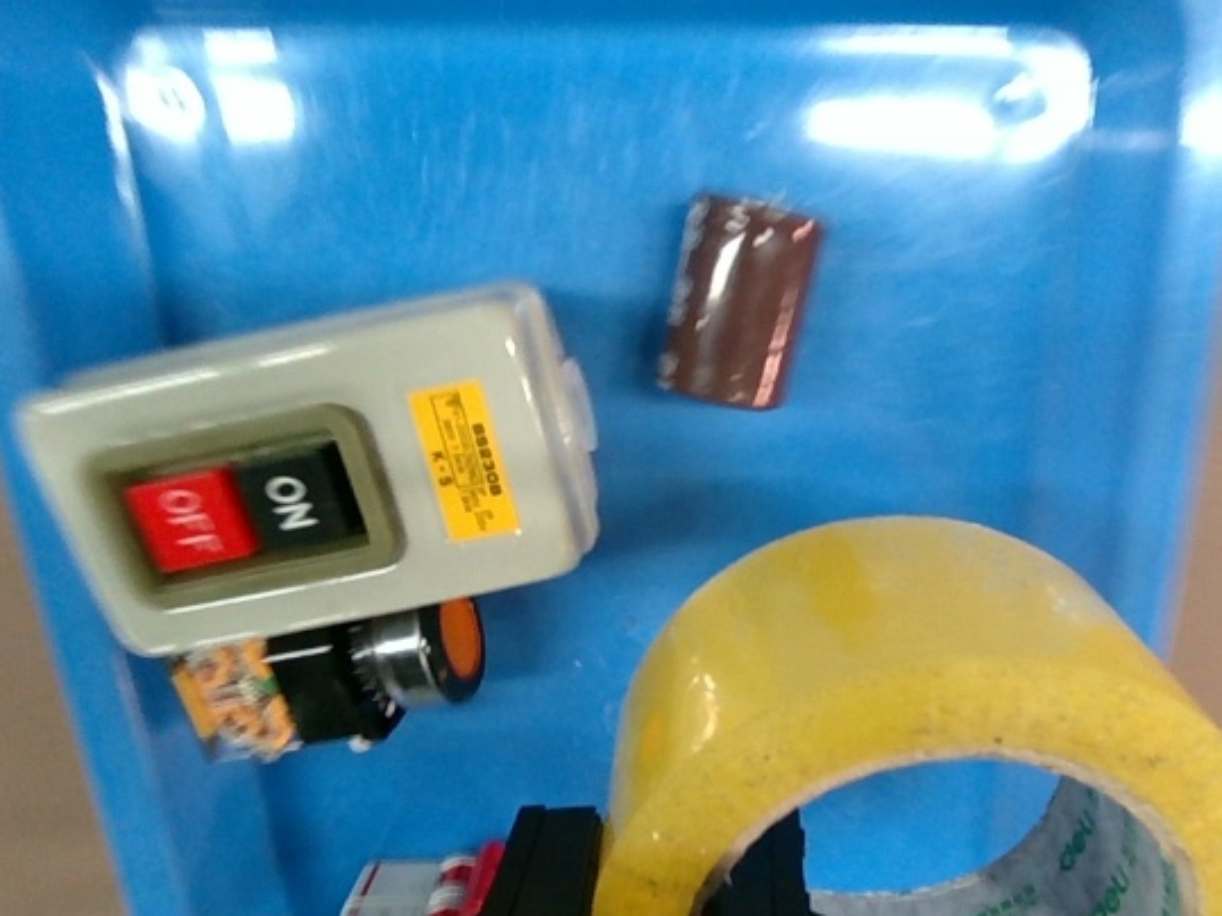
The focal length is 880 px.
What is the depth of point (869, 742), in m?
0.11
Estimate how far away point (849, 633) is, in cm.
11.9
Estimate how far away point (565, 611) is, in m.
0.23
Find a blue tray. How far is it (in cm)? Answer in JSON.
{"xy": [1068, 289], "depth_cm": 20.9}
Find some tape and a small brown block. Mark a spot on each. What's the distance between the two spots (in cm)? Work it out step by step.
Tape: pixel (930, 742), depth ≈ 11.1 cm
Small brown block: pixel (742, 302), depth ≈ 18.7 cm
Difference in the image plane ≈ 8.0 cm
Depth difference = 18.7 − 11.1 = 7.6 cm
Distance = √(difference in the image plane² + depth difference²) = √(8.0² + 7.6²) = 11.0 cm
